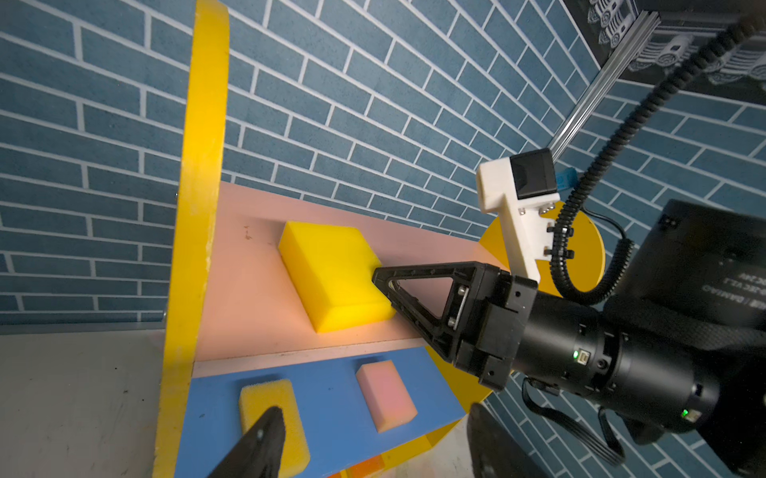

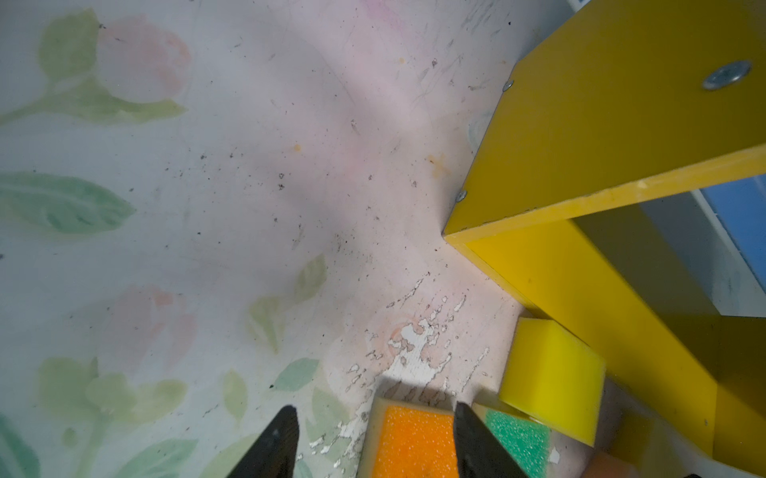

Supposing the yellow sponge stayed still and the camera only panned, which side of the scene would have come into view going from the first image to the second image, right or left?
Left
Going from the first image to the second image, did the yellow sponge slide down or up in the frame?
Down
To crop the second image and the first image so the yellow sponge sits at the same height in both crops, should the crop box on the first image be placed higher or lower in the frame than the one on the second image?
Higher
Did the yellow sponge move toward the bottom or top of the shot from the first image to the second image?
Bottom
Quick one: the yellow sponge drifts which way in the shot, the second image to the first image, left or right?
Left
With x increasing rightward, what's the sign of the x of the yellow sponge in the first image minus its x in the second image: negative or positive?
Negative
